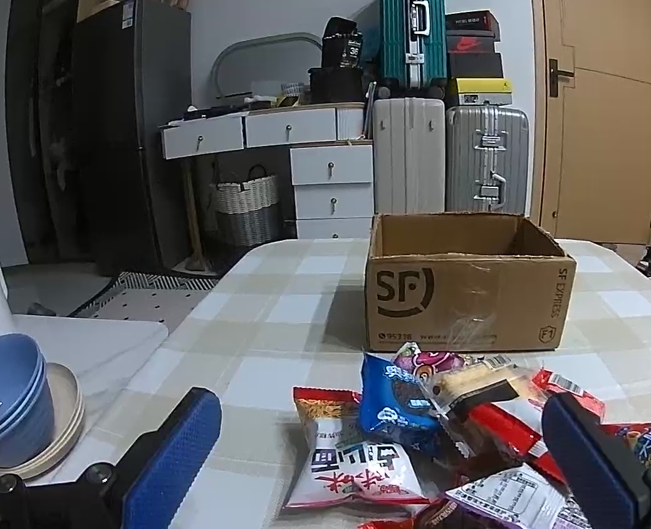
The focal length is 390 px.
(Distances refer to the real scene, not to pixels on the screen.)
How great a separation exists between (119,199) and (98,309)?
1.985 ft

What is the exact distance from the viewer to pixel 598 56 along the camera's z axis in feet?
5.54

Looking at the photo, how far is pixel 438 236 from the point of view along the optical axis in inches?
19.16

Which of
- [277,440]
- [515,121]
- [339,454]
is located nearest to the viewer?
[339,454]

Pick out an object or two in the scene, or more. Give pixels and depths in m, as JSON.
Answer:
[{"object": "blue cookie pack", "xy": [398, 404], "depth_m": 0.224}, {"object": "open cardboard box", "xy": [466, 289], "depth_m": 0.336}, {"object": "door", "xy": [598, 76], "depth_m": 1.735}, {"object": "plate", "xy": [68, 401], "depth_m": 0.376}]

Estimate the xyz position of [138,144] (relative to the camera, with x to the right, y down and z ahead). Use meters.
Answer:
(-0.961, -0.602, 1.721)

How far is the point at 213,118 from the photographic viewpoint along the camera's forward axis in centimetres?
161.6

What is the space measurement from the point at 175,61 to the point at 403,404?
7.585ft

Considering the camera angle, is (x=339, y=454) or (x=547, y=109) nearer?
(x=339, y=454)

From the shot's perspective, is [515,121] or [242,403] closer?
[242,403]

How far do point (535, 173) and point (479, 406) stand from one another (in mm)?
2276

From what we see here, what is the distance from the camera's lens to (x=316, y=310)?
0.49 metres

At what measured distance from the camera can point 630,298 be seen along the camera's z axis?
0.43 metres

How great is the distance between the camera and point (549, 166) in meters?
2.01

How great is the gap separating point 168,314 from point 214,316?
1.20m

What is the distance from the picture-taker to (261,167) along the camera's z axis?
6.993ft

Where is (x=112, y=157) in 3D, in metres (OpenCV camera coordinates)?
(-1.164, -0.577, 1.796)

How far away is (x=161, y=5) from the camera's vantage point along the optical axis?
65.46 inches
